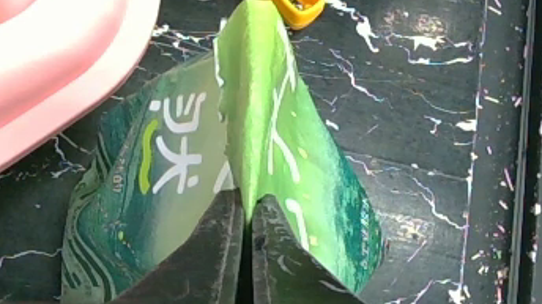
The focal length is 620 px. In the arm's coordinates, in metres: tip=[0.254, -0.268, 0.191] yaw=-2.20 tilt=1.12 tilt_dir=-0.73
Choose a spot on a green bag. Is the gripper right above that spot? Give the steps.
Green bag: at (257, 117)
Spot straight below the gripper: (179, 248)
Gap right in the picture ≈ 0.002 m
Gap up in the picture ≈ 0.021 m
Picture right, in the arm's axes = (cos(yaw), sin(yaw)) = (cos(-2.20), sin(-2.20)) = (-0.589, -0.808)
Picture up, in the arm's axes = (-sin(yaw), cos(yaw)) = (0.808, -0.589)
Move = gap right × picture right + gap up × picture up = 0.002 × (-0.589, -0.808) + 0.021 × (0.808, -0.589) = (0.016, -0.014) m
New position = tip + move = (0.254, -0.268) + (0.016, -0.014) = (0.270, -0.282) m
Distance to move = √(0.016² + (-0.014)²) = 0.021 m
Lined up (within 0.02 m)? 0.021 ≥ 0.02, so no
